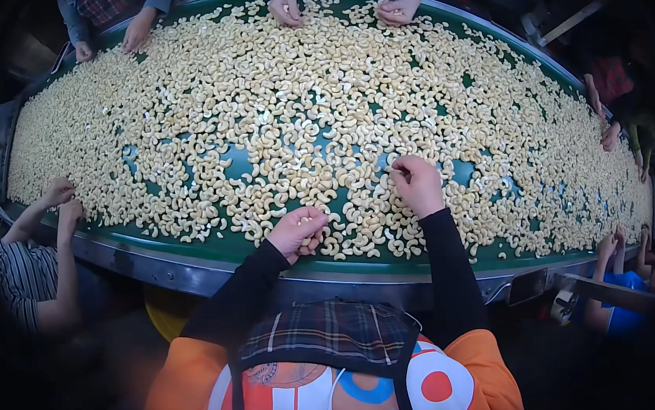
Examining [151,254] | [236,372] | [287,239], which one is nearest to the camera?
[236,372]

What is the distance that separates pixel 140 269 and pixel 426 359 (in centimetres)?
54.4

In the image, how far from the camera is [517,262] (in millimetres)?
446

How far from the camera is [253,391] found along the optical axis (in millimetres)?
156

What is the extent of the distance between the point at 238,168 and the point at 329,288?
0.280 meters

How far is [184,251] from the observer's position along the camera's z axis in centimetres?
41.5

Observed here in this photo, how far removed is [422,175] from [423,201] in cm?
4.0

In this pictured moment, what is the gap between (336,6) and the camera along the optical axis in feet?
1.465

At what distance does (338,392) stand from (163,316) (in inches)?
39.91

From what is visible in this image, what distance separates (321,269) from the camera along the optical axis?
1.458 ft

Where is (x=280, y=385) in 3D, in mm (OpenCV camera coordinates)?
(-41, 159, 167)

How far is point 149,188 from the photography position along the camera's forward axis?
0.429 metres

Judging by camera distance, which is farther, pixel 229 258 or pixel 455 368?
pixel 229 258

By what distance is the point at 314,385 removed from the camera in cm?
17.1

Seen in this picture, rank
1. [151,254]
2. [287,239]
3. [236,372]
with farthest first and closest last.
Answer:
[151,254] > [287,239] > [236,372]

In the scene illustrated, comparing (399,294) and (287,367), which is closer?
(287,367)

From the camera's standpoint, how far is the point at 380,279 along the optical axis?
446mm

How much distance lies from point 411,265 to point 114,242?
0.673 m

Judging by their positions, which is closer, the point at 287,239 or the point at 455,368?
the point at 455,368

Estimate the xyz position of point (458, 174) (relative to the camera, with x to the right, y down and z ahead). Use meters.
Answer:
(0.279, -0.064, 0.458)

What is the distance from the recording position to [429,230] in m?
0.367

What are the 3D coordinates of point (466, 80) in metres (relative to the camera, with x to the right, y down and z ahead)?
(0.336, -0.300, 0.458)

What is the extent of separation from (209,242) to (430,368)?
422mm
